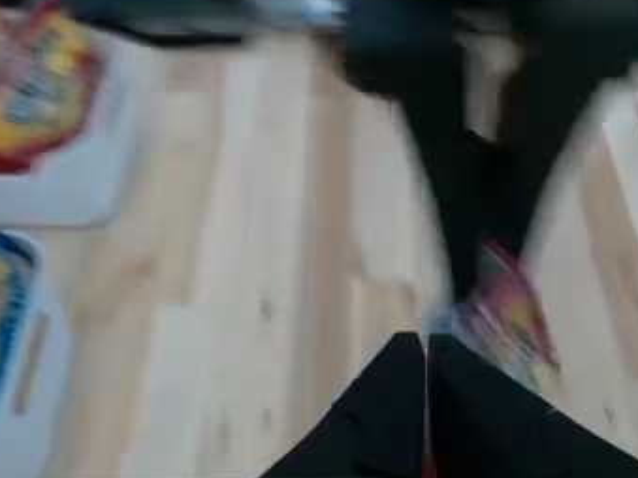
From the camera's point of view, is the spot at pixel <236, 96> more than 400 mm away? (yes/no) yes
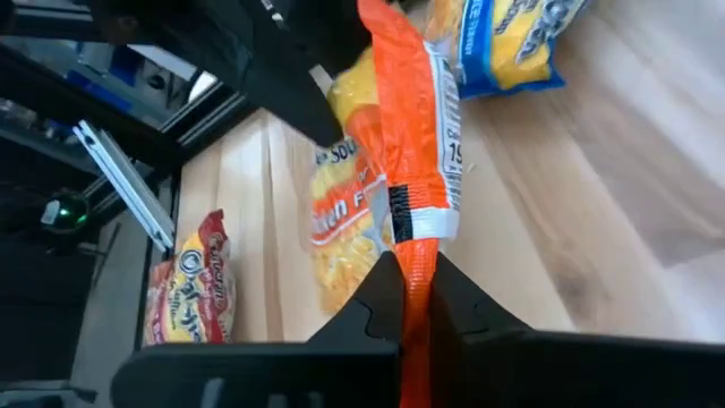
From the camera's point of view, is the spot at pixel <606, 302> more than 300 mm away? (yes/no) no
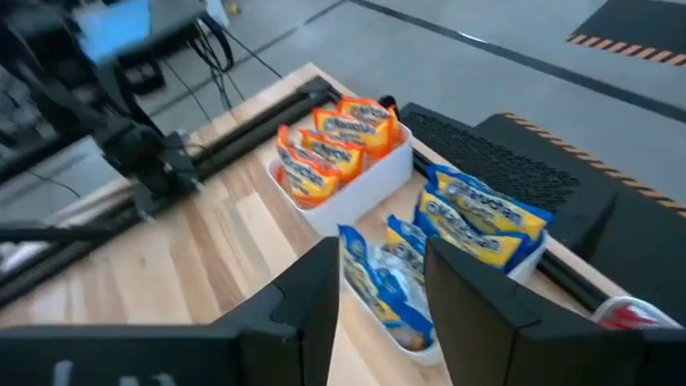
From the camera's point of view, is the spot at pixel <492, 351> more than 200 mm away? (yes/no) no
